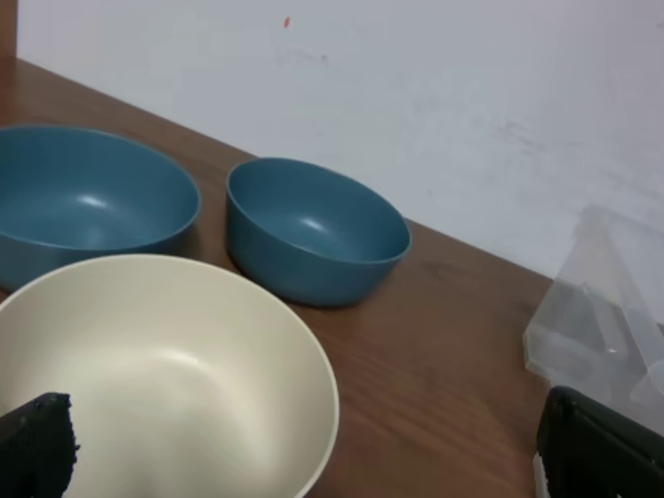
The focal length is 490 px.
**I'd like the distance from the camera to the point at (193,89). Report lengths in millimeters.**
596 millimetres

**Is the separation between the point at (321,394) and the camera under 300 millimetres?**
Yes

**Depth to the point at (628,247), please. Report lengths in millimeters.**
442 millimetres

**What's the range from the camera to the point at (30,486), in millimeters?**
79 millimetres

**What's the z-distance of the point at (24,92) from the camera, in millimeters?**
550 millimetres

**Could you estimate how far the point at (462,465) is from the camera, in millimeters?**
326 millimetres

**Find the depth of the point at (127,271). Report lengths in millimeters.**
277 millimetres

